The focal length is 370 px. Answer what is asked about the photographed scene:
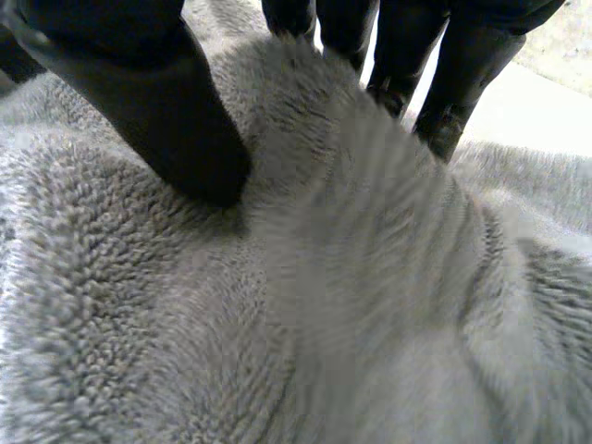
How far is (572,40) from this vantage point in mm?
550

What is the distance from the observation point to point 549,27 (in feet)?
1.880

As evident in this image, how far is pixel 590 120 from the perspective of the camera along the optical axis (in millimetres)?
484

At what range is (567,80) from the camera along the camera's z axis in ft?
1.849

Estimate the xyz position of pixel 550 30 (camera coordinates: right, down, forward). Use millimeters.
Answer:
(409, -300, 572)

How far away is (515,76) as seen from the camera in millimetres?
567

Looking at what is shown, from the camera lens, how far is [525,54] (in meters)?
0.609

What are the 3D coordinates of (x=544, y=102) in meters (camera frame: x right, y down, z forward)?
(0.352, -0.163, 0.505)

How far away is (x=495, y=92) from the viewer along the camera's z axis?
0.501 metres

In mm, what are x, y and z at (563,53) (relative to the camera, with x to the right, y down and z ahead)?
(422, -258, 562)

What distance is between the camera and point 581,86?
0.549 meters

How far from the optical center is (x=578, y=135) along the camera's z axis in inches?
17.58
